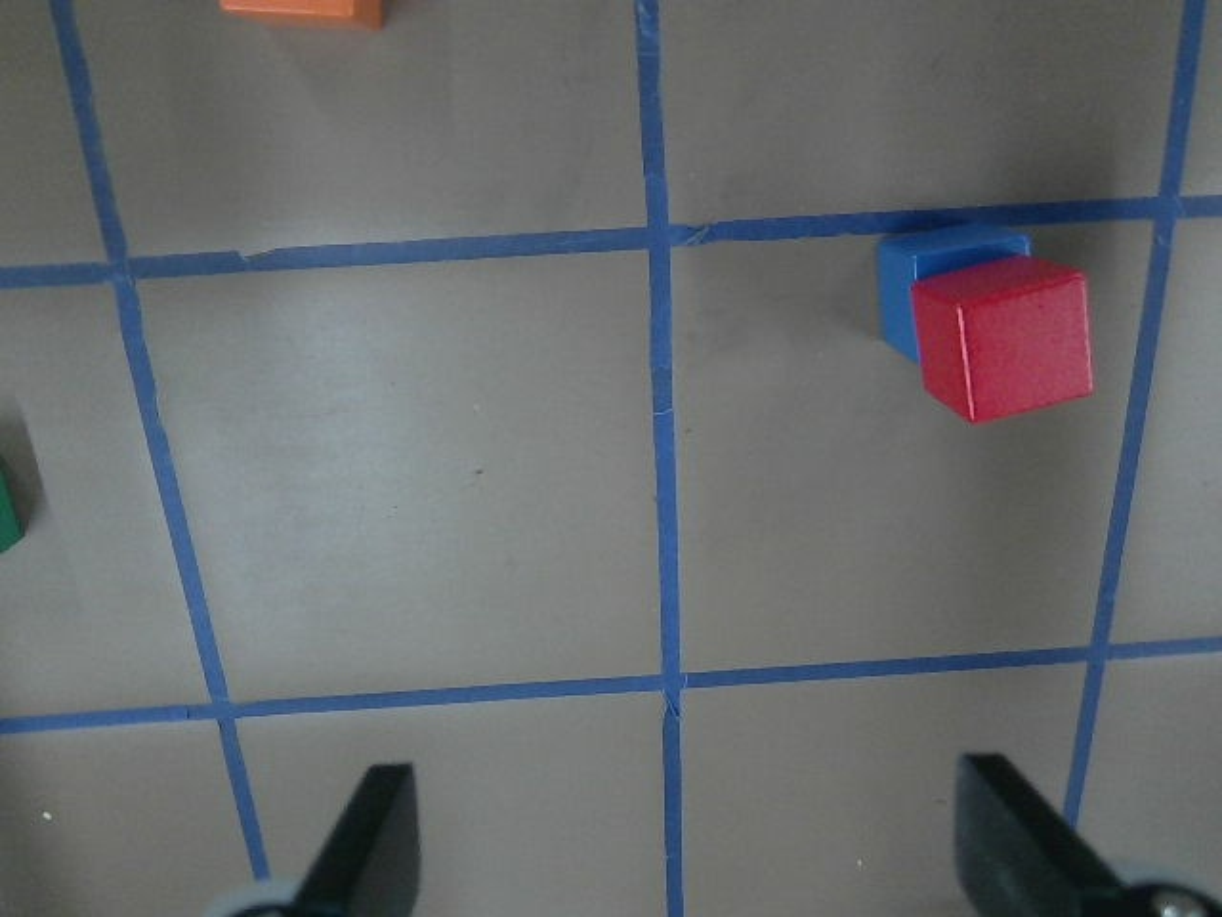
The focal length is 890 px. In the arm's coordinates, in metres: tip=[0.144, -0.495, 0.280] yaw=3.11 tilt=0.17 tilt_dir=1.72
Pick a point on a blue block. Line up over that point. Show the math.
Blue block: at (919, 256)
Where the gripper would land: (620, 417)
Error right in the image ≈ 0.122 m
Error up in the image ≈ 0.076 m
Image right, in the arm's axes = (cos(yaw), sin(yaw)) = (cos(3.11), sin(3.11)) = (-1.000, 0.032)
Image up, in the arm's axes = (-sin(yaw), cos(yaw)) = (-0.032, -1.000)
Move = error right × image right + error up × image up = 0.122 × (-1.000, 0.032) + 0.076 × (-0.032, -1.000) = (-0.124, -0.072) m
New position = tip + move = (0.144, -0.495) + (-0.124, -0.072) = (0.020, -0.567) m
Distance to move = √((-0.124)² + (-0.072)²) = 0.143 m
Lined up before the move (within 0.02 m)? 0.143 ≥ 0.02, so no
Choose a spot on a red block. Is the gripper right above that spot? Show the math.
Red block: at (1003, 325)
Where the gripper would land: (620, 417)
Error right in the image ≈ 0.137 m
Error up in the image ≈ 0.053 m
Image right, in the arm's axes = (cos(yaw), sin(yaw)) = (cos(3.11), sin(3.11)) = (-1.000, 0.032)
Image up, in the arm's axes = (-sin(yaw), cos(yaw)) = (-0.032, -1.000)
Move = error right × image right + error up × image up = 0.137 × (-1.000, 0.032) + 0.053 × (-0.032, -1.000) = (-0.139, -0.049) m
New position = tip + move = (0.144, -0.495) + (-0.139, -0.049) = (0.005, -0.544) m
Distance to move = √((-0.139)² + (-0.049)²) = 0.147 m
Lined up (within 0.02 m)? 0.147 ≥ 0.02, so no
